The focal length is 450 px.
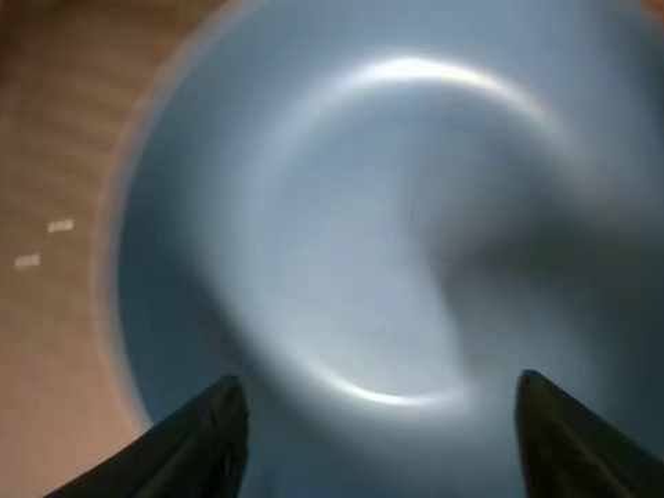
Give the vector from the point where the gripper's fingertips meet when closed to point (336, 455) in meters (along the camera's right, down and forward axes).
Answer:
(-0.006, 0.045, 0.078)

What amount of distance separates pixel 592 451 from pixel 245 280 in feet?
0.540

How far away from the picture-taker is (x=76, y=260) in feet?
0.805

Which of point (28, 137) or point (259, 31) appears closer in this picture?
point (259, 31)

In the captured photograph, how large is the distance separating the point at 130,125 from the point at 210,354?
0.136 metres

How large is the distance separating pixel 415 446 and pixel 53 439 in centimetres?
18.3

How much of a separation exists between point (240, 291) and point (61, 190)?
0.128 metres

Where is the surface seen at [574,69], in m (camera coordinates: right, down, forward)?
(0.090, -0.067, 0.158)

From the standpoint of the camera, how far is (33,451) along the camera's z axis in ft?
0.781

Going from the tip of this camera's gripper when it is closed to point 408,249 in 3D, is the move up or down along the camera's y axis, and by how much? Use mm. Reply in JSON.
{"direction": "up", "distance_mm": 34}

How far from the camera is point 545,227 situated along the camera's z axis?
16.5 cm

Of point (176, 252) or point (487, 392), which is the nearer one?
point (487, 392)

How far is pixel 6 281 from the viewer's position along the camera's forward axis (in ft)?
0.856

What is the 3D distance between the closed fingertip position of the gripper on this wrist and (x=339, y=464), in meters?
0.089

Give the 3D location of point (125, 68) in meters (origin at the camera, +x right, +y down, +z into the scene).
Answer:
(-0.112, -0.099, 0.253)

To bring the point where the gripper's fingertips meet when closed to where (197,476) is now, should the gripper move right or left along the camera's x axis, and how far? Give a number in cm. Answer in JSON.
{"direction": "left", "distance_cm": 3.0}

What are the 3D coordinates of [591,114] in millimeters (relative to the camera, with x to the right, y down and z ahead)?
(99, -52, 162)

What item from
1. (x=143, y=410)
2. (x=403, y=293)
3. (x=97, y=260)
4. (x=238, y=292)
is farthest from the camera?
(x=97, y=260)

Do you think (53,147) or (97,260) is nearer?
(97,260)

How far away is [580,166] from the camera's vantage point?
16.3 cm

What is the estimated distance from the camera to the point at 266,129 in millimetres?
191

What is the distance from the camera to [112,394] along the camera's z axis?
226 mm

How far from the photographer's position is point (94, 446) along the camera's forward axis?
0.739 ft

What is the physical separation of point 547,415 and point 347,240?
0.125 m

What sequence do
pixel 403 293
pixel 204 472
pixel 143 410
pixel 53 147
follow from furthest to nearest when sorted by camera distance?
pixel 53 147, pixel 403 293, pixel 143 410, pixel 204 472

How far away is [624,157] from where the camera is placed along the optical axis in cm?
15.7

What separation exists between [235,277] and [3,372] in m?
0.149
